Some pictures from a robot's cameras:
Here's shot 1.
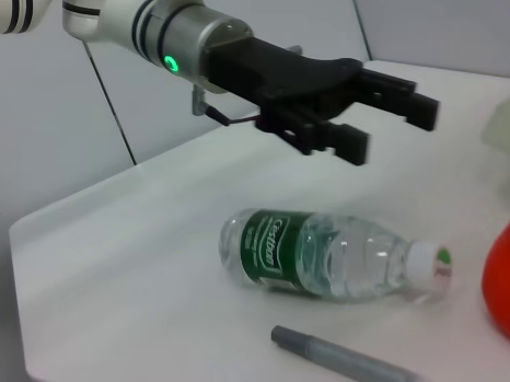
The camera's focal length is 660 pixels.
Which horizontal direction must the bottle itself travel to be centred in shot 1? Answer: left
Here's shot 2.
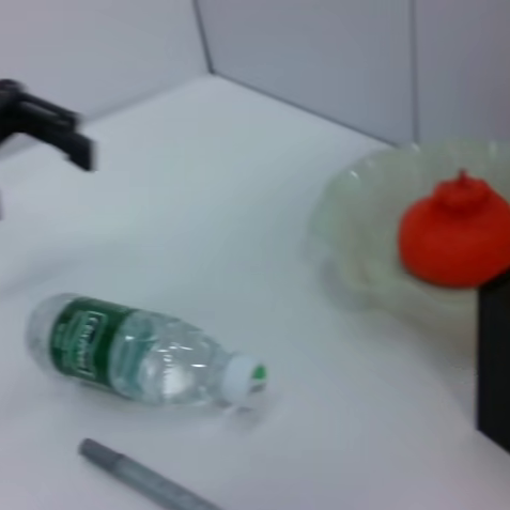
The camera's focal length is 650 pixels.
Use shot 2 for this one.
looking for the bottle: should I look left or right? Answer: left
